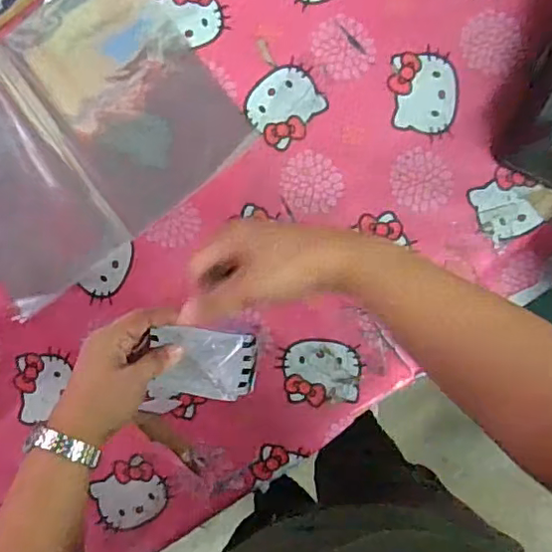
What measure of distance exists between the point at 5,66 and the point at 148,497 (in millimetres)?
489

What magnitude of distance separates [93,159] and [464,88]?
39.8 centimetres

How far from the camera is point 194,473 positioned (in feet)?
1.975

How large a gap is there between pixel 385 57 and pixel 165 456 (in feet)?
1.586

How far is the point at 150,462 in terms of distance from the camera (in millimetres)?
604

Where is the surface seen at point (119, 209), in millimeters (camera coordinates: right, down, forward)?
(-170, -70, 619)

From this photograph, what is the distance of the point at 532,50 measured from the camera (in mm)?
623

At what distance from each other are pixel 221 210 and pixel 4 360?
0.290 m

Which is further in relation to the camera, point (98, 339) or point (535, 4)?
point (535, 4)

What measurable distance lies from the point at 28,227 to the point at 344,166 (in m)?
0.345

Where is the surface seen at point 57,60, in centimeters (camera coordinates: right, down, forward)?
(-23.8, -23.0, 63.1)

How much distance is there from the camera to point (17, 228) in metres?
0.612

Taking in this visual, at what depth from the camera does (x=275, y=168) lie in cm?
62.6

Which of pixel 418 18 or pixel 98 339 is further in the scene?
pixel 418 18

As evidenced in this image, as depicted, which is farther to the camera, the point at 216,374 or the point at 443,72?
the point at 443,72

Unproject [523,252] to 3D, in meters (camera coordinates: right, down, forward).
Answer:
(0.258, -0.022, 0.619)

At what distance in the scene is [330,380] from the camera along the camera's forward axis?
61.2cm

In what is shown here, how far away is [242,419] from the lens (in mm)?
609

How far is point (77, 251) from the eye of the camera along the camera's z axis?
61.4 cm

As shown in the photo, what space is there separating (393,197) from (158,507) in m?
0.420

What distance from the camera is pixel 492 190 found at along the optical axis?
0.622 metres
